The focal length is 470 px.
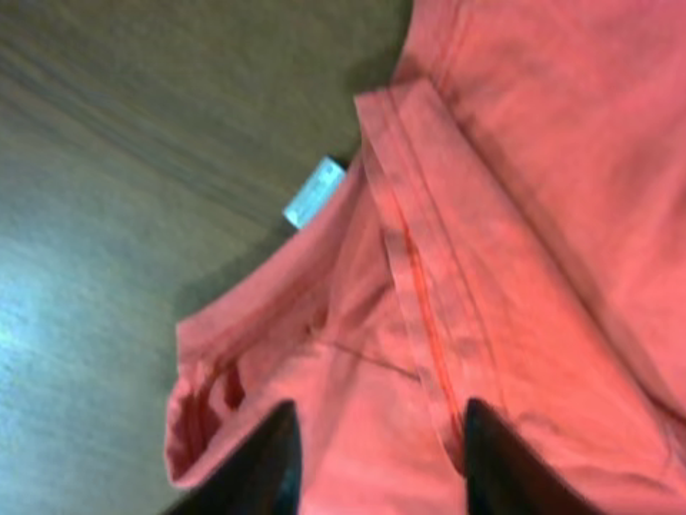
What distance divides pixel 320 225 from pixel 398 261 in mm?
38

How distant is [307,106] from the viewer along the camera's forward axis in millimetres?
211

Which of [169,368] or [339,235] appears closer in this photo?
[339,235]

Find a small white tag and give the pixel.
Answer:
(312, 193)

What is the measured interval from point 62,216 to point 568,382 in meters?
0.256

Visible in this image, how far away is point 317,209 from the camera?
21.5 centimetres

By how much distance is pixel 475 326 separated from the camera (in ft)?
0.705

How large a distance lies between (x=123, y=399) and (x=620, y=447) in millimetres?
258

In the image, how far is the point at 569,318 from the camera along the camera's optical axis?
21.8 centimetres

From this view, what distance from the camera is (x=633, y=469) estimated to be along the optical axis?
0.236 meters

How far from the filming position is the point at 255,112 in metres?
0.212

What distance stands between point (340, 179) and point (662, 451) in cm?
22.1

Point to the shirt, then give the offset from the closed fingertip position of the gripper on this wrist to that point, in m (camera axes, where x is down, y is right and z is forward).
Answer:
(613, 170), offset (-0.075, 0.121, 0.114)

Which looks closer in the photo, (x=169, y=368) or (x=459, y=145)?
(x=459, y=145)

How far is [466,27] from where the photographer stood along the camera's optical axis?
7.97 inches

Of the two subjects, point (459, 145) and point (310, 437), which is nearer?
point (459, 145)

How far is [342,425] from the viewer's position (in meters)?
0.230

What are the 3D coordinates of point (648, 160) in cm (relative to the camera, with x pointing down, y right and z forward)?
(-4.6, 14.6, 20.7)

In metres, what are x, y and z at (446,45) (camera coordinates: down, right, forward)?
(-0.095, 0.047, 0.204)
